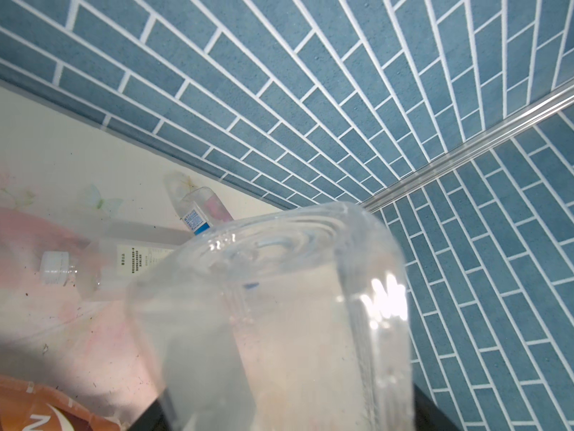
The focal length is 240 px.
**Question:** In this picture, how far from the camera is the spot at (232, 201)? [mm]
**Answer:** It's about 514 mm away.

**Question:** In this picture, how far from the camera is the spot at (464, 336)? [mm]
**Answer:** It's about 535 mm away.

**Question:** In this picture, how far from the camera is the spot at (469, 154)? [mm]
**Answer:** It's about 620 mm away.

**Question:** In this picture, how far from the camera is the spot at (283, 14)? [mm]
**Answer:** It's about 324 mm away.

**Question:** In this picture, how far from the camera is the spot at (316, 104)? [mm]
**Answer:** It's about 441 mm away.

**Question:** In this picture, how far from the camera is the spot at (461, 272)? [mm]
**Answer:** It's about 573 mm away.

